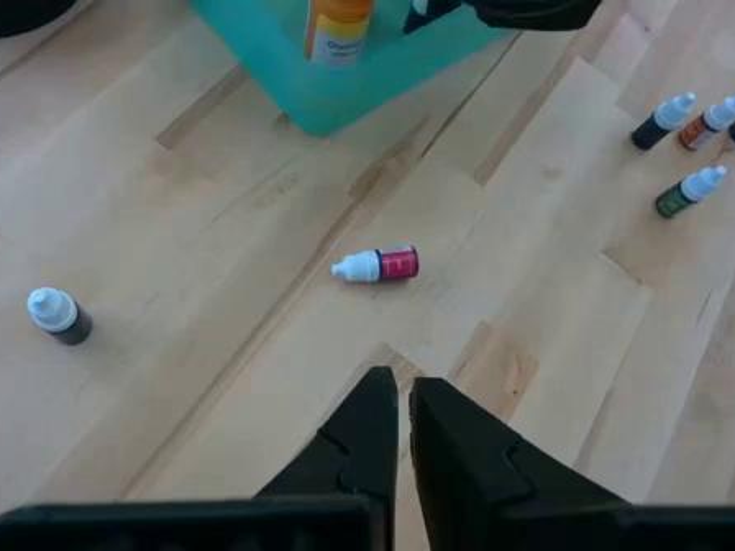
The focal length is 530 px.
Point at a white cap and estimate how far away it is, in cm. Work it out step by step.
Position in the image: (51, 305)
Opposite edges: (52, 287), (52, 330)
Apparent size = 330 − 287 = 43 px
True size ≈ 2.0 cm
Distance = focal length × true size / apparent size = 530 × 2.0 / 43 = 24.7 cm
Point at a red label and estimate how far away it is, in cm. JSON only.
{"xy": [397, 256], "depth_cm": 29.7}
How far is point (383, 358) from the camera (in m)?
0.295
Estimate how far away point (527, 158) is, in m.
0.362
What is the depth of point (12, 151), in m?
0.291
